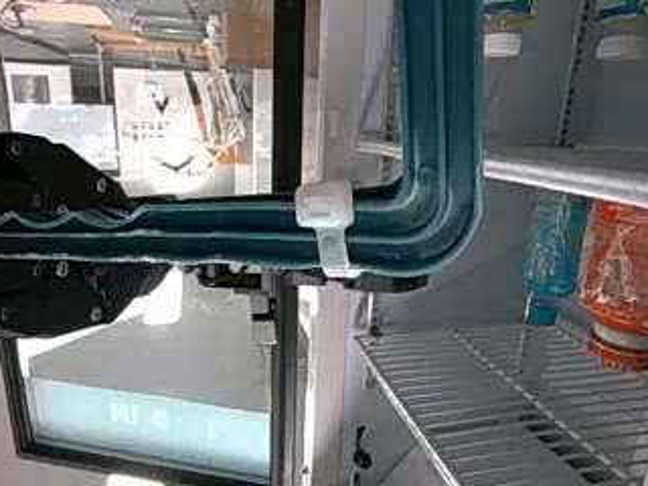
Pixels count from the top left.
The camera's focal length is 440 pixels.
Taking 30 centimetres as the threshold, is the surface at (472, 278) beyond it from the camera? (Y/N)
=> Y
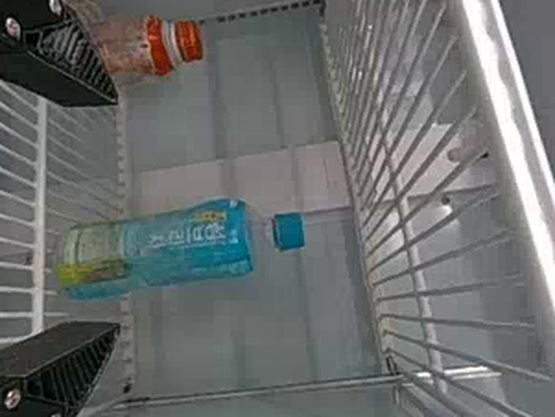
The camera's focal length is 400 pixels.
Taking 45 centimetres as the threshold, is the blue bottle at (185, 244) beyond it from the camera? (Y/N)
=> N
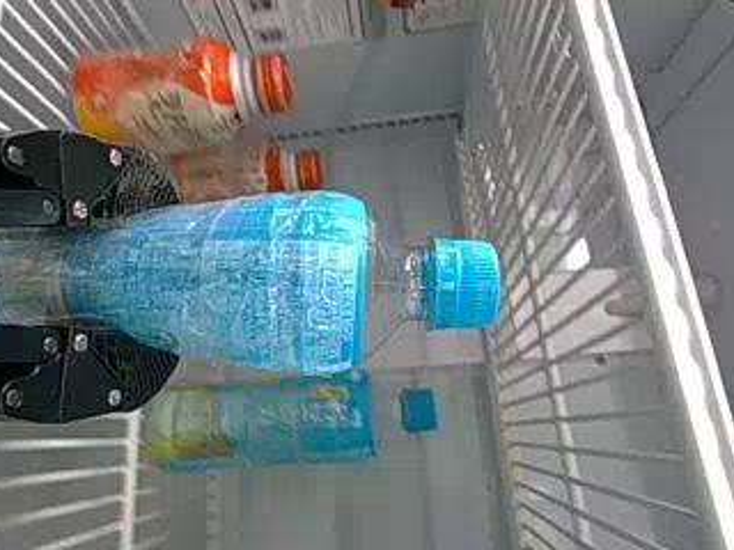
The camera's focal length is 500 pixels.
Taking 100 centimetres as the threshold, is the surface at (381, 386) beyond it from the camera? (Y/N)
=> N
